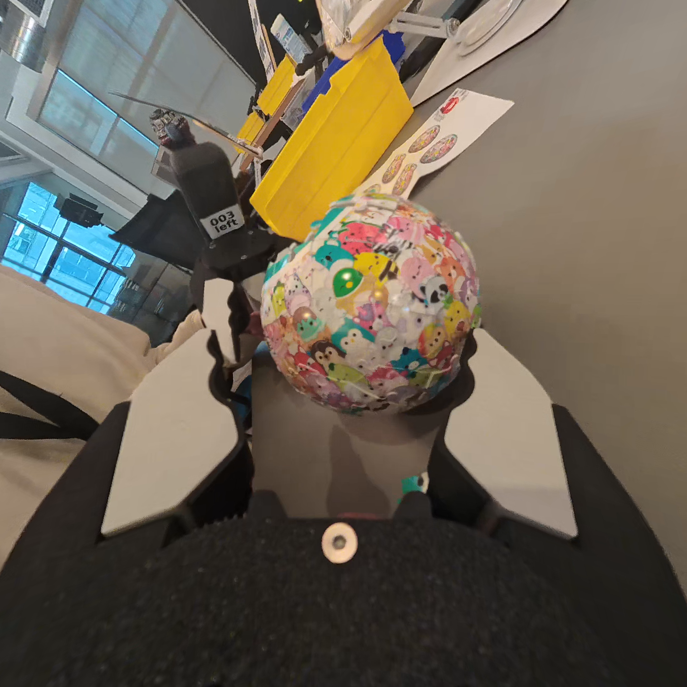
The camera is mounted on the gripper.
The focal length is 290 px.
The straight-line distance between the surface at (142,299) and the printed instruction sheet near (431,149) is 480.7 cm.
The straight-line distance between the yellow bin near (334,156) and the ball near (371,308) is 41.8 cm.
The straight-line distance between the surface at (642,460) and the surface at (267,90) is 217.4 cm.
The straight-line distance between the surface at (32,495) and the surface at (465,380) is 31.8 cm.
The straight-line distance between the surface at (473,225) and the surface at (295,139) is 49.0 cm.
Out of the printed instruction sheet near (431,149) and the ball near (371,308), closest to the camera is the ball.
